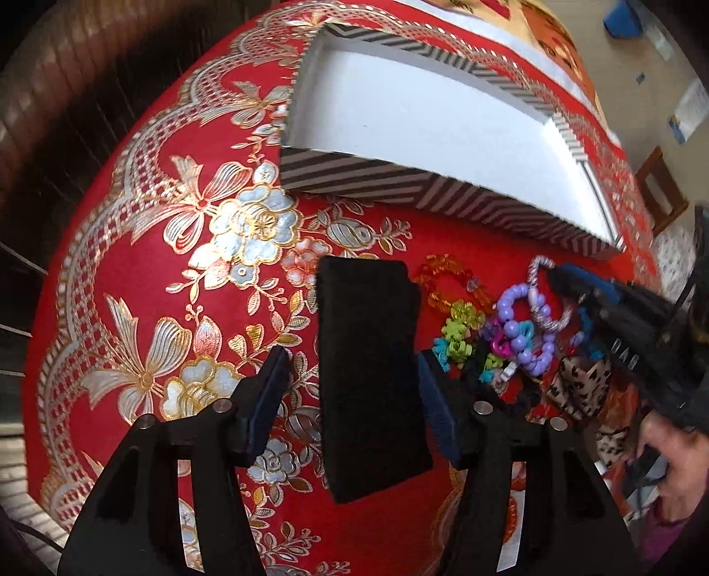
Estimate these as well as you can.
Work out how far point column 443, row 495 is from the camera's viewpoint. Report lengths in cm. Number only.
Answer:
11.7
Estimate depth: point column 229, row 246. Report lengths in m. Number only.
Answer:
0.136
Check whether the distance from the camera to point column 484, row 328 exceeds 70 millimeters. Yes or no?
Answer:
Yes.
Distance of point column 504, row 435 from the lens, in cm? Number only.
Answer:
6.1
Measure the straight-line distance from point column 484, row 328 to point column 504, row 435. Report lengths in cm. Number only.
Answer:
7.6
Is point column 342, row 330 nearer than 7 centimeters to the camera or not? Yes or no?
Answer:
No.
